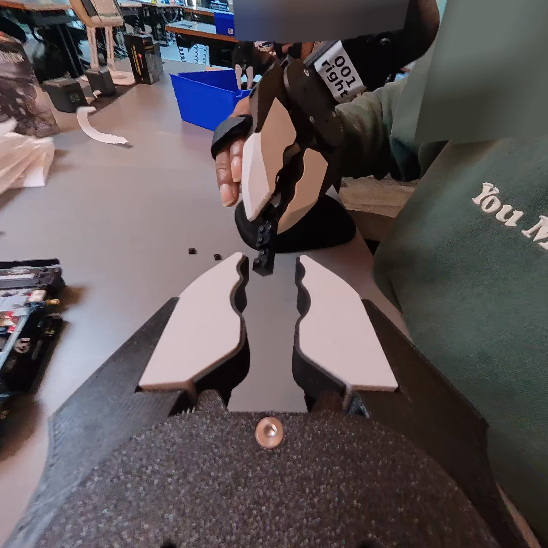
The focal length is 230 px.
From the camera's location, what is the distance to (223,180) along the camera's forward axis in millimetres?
178

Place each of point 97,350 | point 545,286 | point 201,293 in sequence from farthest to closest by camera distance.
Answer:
point 97,350 → point 545,286 → point 201,293

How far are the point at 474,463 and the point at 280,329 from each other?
0.20 meters

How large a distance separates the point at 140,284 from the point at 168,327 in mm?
216

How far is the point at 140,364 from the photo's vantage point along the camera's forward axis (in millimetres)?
66

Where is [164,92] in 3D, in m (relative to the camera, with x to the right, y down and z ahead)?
(-0.400, -0.664, 0.843)

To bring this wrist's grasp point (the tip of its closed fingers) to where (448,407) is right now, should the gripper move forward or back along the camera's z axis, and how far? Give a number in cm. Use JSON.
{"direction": "back", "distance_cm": 8.6}

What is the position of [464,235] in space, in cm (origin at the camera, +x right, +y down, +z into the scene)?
(18.7, -3.8, 22.6)

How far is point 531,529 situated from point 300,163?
0.32 metres

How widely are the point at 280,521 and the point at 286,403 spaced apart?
175 millimetres

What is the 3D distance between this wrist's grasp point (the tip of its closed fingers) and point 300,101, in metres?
0.13

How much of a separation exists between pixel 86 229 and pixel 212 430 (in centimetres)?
36.5

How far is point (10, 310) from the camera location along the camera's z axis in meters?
0.20

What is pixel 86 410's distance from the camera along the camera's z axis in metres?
0.06

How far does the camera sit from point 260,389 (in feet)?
0.66

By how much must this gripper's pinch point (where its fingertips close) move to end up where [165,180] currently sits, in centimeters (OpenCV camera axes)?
(-19.4, -15.9, 27.1)

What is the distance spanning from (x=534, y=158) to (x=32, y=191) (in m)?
0.60

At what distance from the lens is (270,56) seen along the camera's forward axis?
67.8 cm

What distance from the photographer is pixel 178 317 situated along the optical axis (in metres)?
0.08

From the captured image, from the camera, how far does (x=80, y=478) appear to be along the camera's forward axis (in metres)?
0.04

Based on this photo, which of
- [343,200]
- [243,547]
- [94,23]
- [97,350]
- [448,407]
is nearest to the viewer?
[243,547]

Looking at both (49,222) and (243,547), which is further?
(49,222)

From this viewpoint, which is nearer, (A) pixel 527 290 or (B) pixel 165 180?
(A) pixel 527 290

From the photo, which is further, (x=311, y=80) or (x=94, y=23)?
(x=94, y=23)

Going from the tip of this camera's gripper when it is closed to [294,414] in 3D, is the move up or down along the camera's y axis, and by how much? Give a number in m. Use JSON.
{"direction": "down", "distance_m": 0.042}

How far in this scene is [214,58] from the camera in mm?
2256

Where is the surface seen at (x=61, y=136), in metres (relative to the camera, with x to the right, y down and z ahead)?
(-0.444, -0.287, 0.480)
